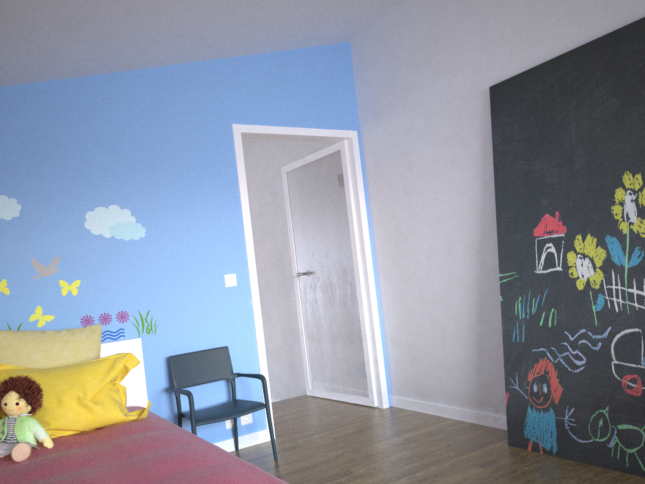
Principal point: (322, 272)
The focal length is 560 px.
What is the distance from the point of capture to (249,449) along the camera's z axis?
356 cm

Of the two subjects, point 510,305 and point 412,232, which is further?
point 412,232

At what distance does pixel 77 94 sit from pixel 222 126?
35.1 inches

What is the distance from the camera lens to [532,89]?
2.95 metres

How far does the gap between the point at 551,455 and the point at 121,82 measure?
3205mm

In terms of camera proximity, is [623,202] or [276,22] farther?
[276,22]

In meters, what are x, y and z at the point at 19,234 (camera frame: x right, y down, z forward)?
(-1.65, -0.21, 3.03)

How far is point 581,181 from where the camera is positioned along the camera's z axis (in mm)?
2709

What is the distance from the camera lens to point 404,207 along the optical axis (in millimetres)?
3953

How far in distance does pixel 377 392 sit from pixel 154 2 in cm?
299

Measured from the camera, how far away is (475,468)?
9.13 feet

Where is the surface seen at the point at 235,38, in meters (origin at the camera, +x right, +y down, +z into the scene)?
(-0.53, -1.44, 3.44)

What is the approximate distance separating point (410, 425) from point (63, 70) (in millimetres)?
2988

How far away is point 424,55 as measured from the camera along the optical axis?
12.0ft

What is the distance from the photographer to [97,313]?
3207 millimetres

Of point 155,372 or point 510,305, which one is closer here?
point 510,305

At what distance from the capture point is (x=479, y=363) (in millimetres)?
3501

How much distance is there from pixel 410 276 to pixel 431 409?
0.94 m

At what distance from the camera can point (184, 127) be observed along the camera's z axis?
3.56 m

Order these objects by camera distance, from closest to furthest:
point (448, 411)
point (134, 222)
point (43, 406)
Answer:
point (43, 406), point (134, 222), point (448, 411)

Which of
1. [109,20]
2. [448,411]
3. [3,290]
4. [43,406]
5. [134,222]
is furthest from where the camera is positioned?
[448,411]

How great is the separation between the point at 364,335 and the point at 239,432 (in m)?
1.23

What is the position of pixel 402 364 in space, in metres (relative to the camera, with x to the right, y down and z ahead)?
(0.59, 0.68, 4.14)
